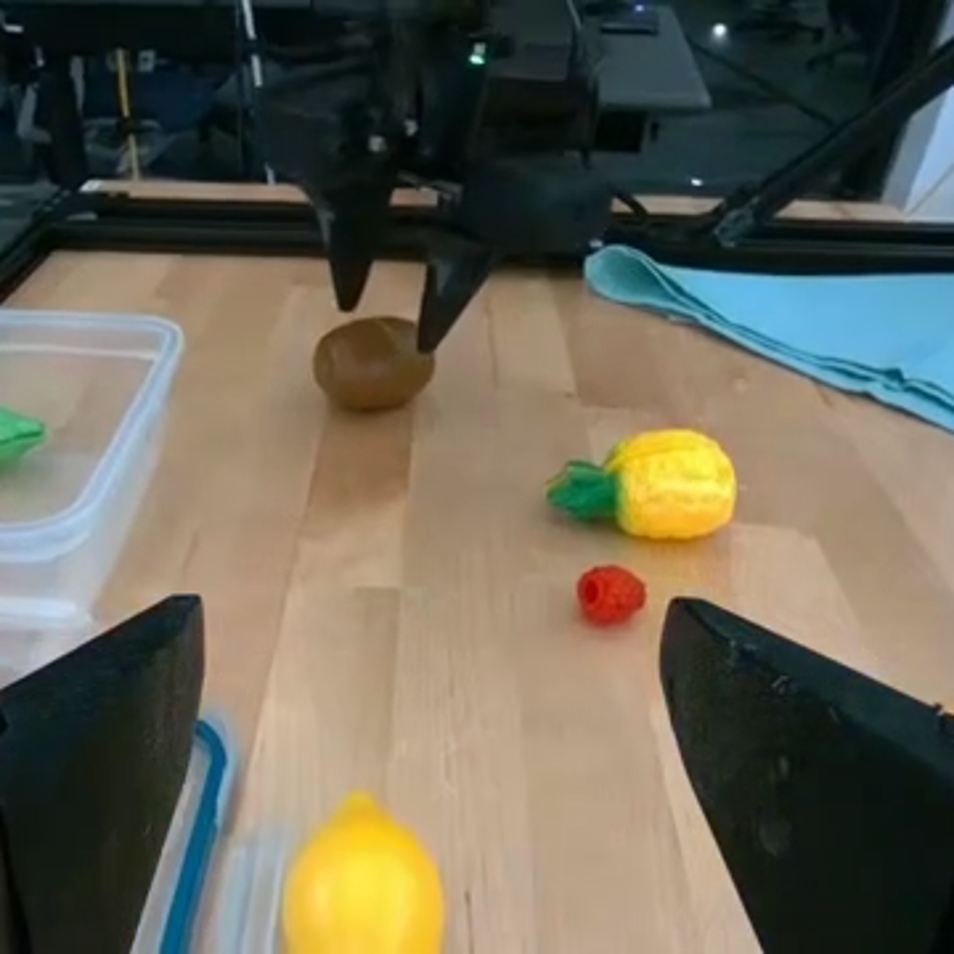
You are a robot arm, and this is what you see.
Comparing closeness to the camera, which of these claims is a mistake: the tupperware at <9, 571> is nearer or the lemon at <361, 891> is nearer?
=> the tupperware is nearer
Panning which way, right or left, would carry the tupperware at <9, 571> out of view before it ever reaches the centre?
=> right
If the arm drove the camera straight at either of the lemon at <361, 891> or the tupperware at <9, 571> at the same speed, which would leave less time to stop before impact?
=> the lemon
Sweeping your eyes right to left across the picture, which one do you see second, the tupperware at <9, 571> or the lemon at <361, 891>?
=> the tupperware
